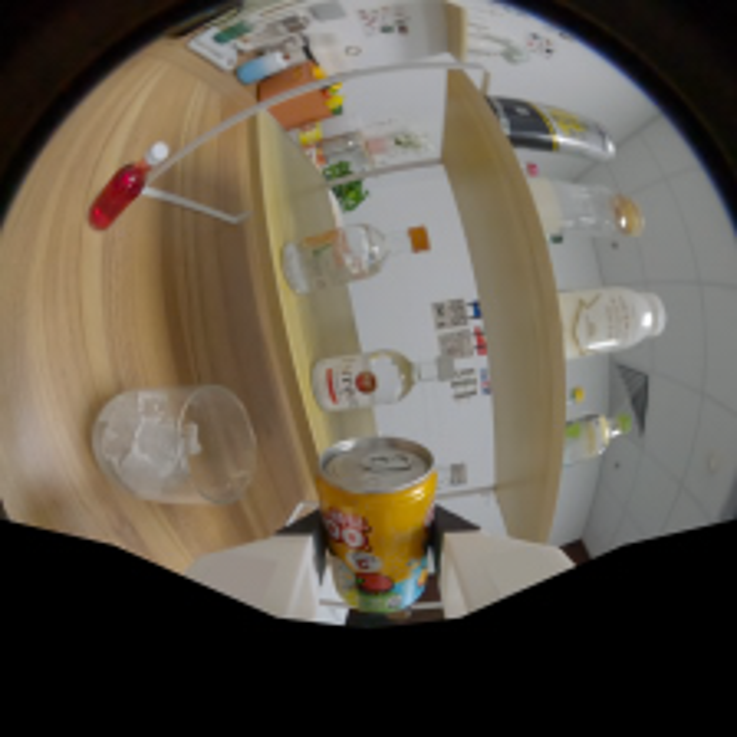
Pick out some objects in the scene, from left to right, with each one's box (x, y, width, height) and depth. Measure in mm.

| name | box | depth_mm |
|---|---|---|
| clear glass cup | [92, 385, 165, 118] | 153 |
| ice cube | [118, 447, 43, 50] | 111 |
| ice cube | [135, 418, 46, 46] | 105 |
| ice cube | [138, 392, 30, 29] | 116 |
| ice cube | [184, 421, 17, 33] | 168 |
| clear glass bottle | [283, 224, 148, 69] | 170 |
| clear glass bottle | [313, 349, 141, 62] | 188 |
| clear glass bottle | [563, 415, 69, 49] | 171 |

